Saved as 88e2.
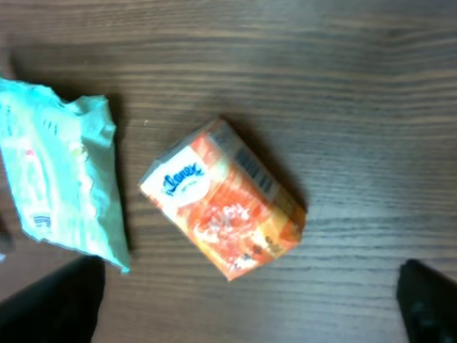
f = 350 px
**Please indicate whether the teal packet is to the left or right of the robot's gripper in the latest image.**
Left

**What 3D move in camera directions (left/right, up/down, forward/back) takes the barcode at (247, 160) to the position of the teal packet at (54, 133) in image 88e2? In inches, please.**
Left: 3.8 inches / up: 0.5 inches / forward: 0.1 inches

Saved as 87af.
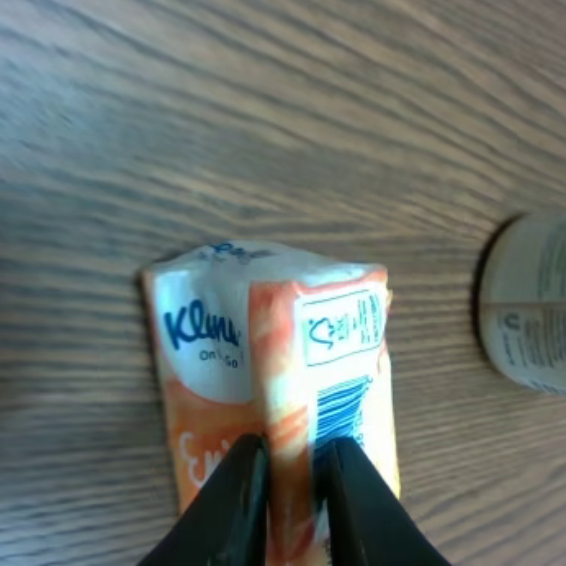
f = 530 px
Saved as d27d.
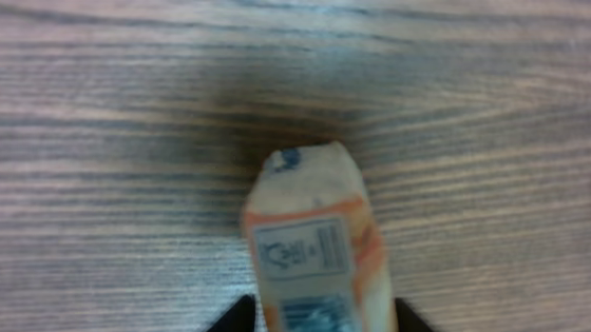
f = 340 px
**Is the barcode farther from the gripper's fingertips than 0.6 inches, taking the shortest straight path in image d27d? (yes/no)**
Yes

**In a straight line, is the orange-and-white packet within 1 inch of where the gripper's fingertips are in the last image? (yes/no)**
No

